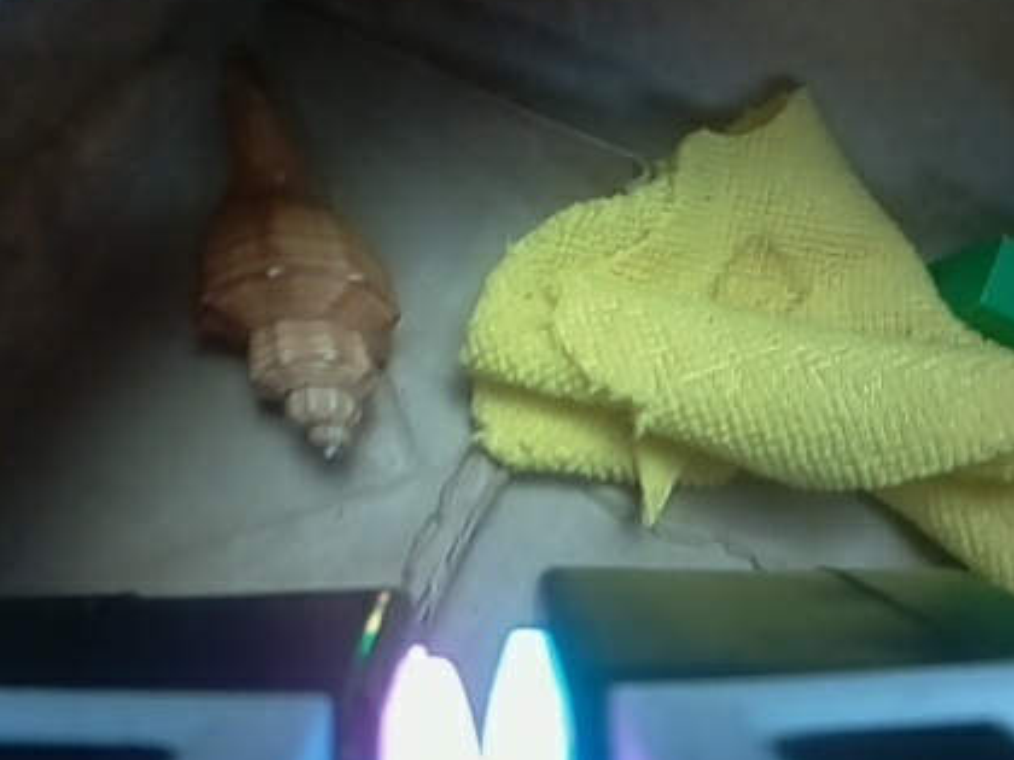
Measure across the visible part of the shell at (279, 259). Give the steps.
Actual size ≈ 3.0 cm
Opposite edges: (197, 313), (340, 220)
Apparent size = √((340 − 197)² + (313 − 220)²) = 171 px
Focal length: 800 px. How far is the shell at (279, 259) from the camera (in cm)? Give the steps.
Depth = focal length × actual size / apparent size = 800 × 3.0 / 171 = 14.0 cm
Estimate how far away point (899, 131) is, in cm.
14.5
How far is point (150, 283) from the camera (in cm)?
15.0
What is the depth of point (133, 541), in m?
0.138
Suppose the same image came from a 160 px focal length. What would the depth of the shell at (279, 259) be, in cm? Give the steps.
Depth = focal length × actual size / apparent size = 160 × 3.0 / 171 = 2.8 cm
